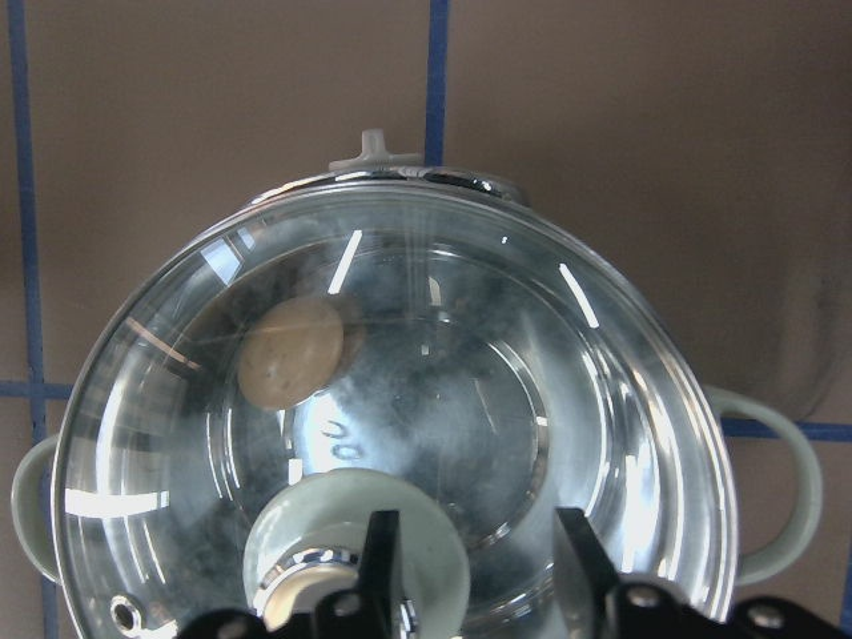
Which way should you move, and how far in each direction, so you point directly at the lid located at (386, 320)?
left 3.3 centimeters; up 4.6 centimeters
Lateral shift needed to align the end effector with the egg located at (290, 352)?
left 7.4 centimeters
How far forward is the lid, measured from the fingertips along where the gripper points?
13.9 centimeters
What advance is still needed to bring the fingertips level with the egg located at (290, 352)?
11.9 centimeters
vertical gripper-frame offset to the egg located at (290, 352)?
up 3.3 centimeters
